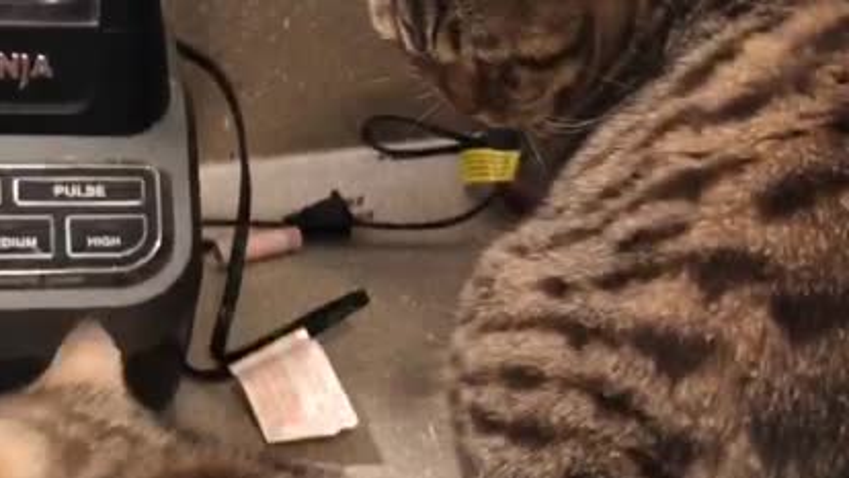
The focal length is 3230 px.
Depth of the spot at pixel (279, 433) from the viewer, in feet? A rough figure will do. Digits only.
5

Looking at this photo, what's the depth of the yellow label on cord, in feet? A rough figure will do. Digits only.
5

depth of the spot at pixel (813, 382)
Give it in feet. A rough figure will do. Digits only.
4

How far away does the spot at pixel (173, 275) sit from the point where this was shot, in feet? A rough figure will do. Digits only.
5

What depth would a depth sensor at the camera report for the spot at pixel (361, 87), in feet? A rough figure will do. Digits only.
5

